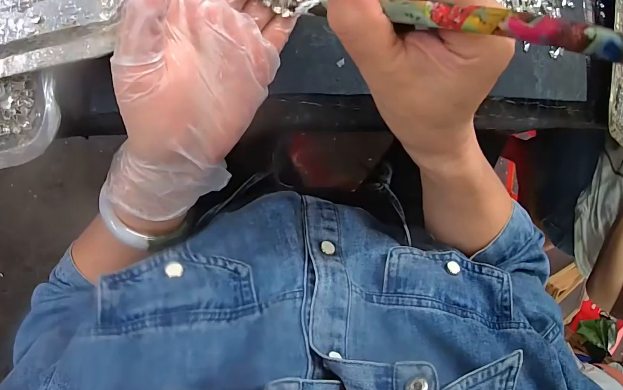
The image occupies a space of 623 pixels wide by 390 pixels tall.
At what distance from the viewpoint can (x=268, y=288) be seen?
235 millimetres

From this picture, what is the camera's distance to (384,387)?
174 mm

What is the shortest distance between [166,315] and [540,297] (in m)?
0.277

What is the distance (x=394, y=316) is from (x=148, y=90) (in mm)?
196

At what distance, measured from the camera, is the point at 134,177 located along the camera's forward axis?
18.8 centimetres

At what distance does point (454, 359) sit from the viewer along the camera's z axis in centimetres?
20.2

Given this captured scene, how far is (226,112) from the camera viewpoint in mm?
192

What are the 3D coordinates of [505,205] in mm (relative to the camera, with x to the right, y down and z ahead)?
(161, 15, 275)

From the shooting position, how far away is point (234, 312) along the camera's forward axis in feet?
0.706

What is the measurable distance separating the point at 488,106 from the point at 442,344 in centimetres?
19.9

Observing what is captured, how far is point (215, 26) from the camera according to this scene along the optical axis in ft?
0.554

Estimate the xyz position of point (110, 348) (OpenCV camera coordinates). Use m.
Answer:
(-0.107, 0.094, 0.178)

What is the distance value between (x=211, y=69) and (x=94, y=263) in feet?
0.627

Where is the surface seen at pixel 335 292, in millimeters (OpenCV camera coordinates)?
(18, 63, 235)

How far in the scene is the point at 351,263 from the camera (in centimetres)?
26.3

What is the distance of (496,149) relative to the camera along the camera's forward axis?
1.636ft
